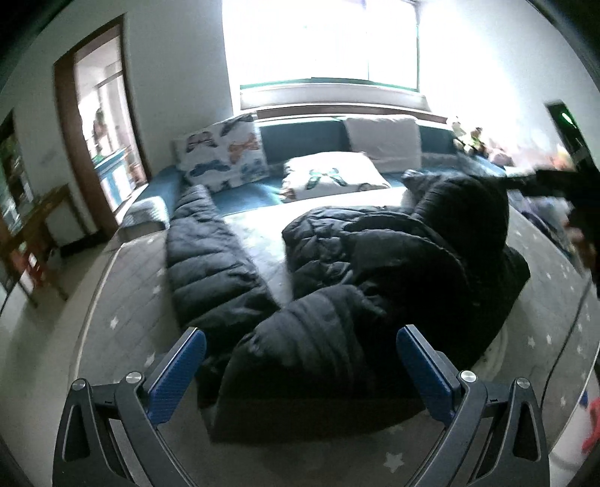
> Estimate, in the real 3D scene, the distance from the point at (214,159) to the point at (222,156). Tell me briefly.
Estimated: 0.07 m.
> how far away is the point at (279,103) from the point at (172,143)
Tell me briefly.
Somewhere around 1.16 m.
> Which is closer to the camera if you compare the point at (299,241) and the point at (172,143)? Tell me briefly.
The point at (299,241) is closest.
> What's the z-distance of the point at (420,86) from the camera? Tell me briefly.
I'd say 2.03 m.
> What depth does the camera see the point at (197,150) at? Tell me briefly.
I'd say 1.46 m.
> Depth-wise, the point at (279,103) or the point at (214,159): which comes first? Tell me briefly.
That's the point at (214,159).
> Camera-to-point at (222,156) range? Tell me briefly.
Roughly 1.51 m from the viewpoint.
